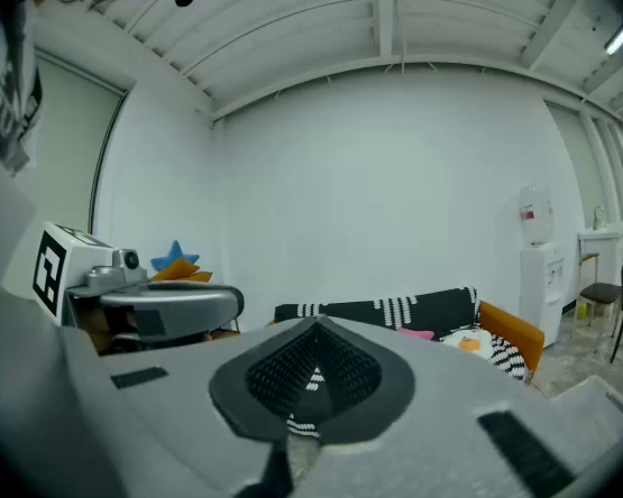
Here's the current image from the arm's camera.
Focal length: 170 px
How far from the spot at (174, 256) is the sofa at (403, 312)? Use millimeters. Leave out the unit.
1776

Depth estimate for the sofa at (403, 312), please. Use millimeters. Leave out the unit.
1103

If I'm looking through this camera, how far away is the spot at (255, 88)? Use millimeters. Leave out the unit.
1317

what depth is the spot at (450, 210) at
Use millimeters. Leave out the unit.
1050

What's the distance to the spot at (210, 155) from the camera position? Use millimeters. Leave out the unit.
1584

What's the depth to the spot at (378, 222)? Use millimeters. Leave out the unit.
1216

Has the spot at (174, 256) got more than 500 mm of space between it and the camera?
Yes.

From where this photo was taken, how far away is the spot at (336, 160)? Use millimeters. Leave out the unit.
1287

